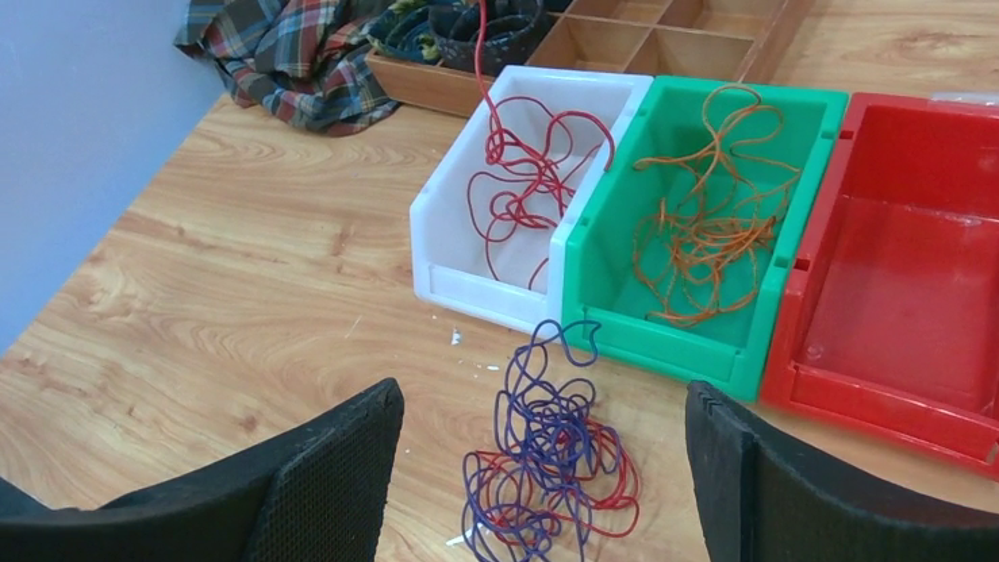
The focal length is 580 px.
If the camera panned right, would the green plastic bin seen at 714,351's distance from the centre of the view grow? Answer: no
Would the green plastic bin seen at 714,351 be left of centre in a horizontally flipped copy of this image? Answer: yes
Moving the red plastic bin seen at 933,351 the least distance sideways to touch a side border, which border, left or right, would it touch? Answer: right
